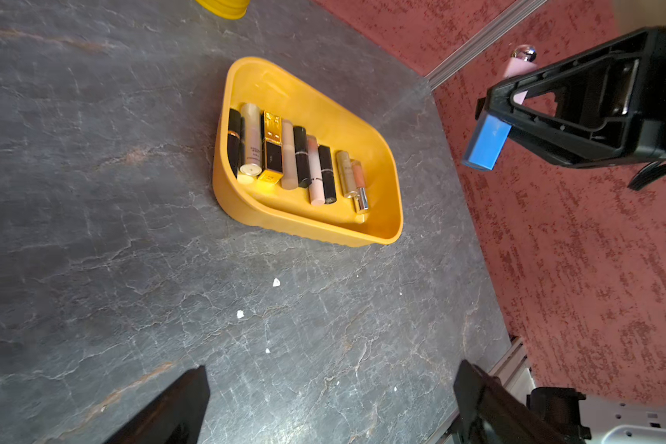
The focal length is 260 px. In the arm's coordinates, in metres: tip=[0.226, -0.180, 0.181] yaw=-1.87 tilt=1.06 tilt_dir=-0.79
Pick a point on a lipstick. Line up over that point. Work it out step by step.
Lipstick: pixel (325, 159)
Where the gripper would land: (198, 366)
Error right in the image ≈ 0.113 m
Error up in the image ≈ 0.237 m
Image right, in the arm's axes = (cos(yaw), sin(yaw)) = (cos(-1.87), sin(-1.87)) = (-0.295, -0.956)
Image up, in the arm's axes = (-sin(yaw), cos(yaw)) = (0.956, -0.295)
Move = error right · image right + error up · image up = 0.113 · (-0.295, -0.956) + 0.237 · (0.956, -0.295) = (0.193, -0.178) m
Target = tip + move = (0.226, -0.180) + (0.193, -0.178) = (0.419, -0.358) m
Distance to move = √(0.193² + (-0.178)²) = 0.263 m
Lined up already (within 0.02 m)? 0.263 ≥ 0.02, so no
